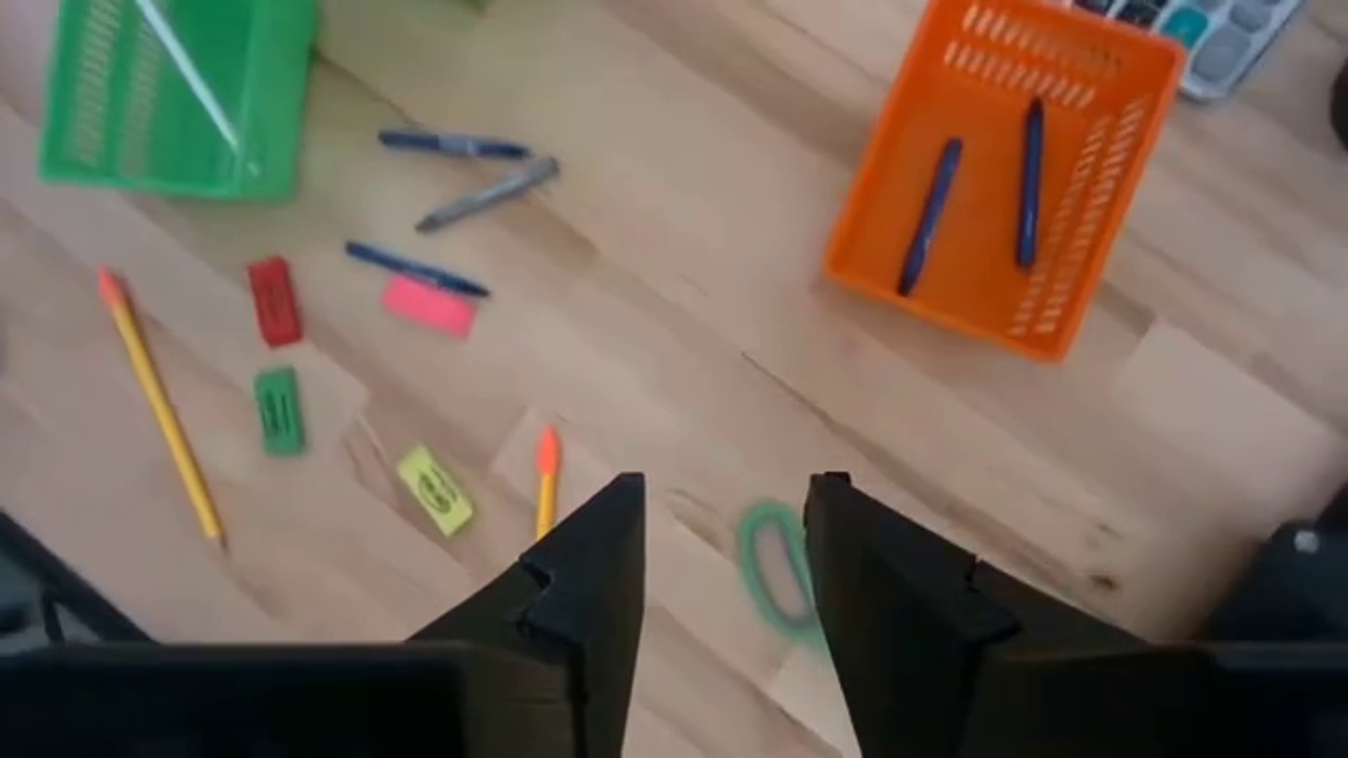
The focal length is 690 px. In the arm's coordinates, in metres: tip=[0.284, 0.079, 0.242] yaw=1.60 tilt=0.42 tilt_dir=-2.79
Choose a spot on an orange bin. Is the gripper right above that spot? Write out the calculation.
Orange bin: pixel (1003, 51)
Spot straight below the gripper: (759, 439)
Offset right in the image ≈ 0.121 m
Offset up in the image ≈ 0.192 m
Image right, in the arm's axes = (cos(yaw), sin(yaw)) = (cos(1.60), sin(1.60)) = (-0.029, 1.000)
Image up, in the arm's axes = (-sin(yaw), cos(yaw)) = (-1.000, -0.029)
Move = offset right × image right + offset up × image up = 0.121 × (-0.029, 1.000) + 0.192 × (-1.000, -0.029) = (-0.196, 0.115) m
Target = tip + move = (0.284, 0.079) + (-0.196, 0.115) = (0.088, 0.194) m
Distance to move = √((-0.196)² + 0.115²) = 0.227 m
Lined up (within 0.02 m)? 0.227 ≥ 0.02, so no
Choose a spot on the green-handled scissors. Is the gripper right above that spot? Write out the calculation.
Green-handled scissors: pixel (769, 514)
Spot straight below the gripper: (759, 439)
Offset right in the image ≈ 0.005 m
Offset up in the image ≈ -0.039 m
Image right, in the arm's axes = (cos(yaw), sin(yaw)) = (cos(1.60), sin(1.60)) = (-0.029, 1.000)
Image up, in the arm's axes = (-sin(yaw), cos(yaw)) = (-1.000, -0.029)
Move = offset right × image right + offset up × image up = 0.005 × (-0.029, 1.000) + (-0.039) × (-1.000, -0.029) = (0.039, 0.006) m
Target = tip + move = (0.284, 0.079) + (0.039, 0.006) = (0.323, 0.085) m
Distance to move = √(0.039² + 0.006²) = 0.039 m
Lined up (within 0.02 m)? 0.039 ≥ 0.02, so no
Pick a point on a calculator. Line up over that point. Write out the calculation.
Calculator: pixel (1228, 30)
Spot straight below the gripper: (759, 439)
Offset right in the image ≈ 0.230 m
Offset up in the image ≈ 0.200 m
Image right, in the arm's axes = (cos(yaw), sin(yaw)) = (cos(1.60), sin(1.60)) = (-0.029, 1.000)
Image up, in the arm's axes = (-sin(yaw), cos(yaw)) = (-1.000, -0.029)
Move = offset right × image right + offset up × image up = 0.230 × (-0.029, 1.000) + 0.200 × (-1.000, -0.029) = (-0.207, 0.224) m
Target = tip + move = (0.284, 0.079) + (-0.207, 0.224) = (0.077, 0.303) m
Distance to move = √((-0.207)² + 0.224²) = 0.305 m
Already lined up (within 0.02 m)? 0.305 ≥ 0.02, so no
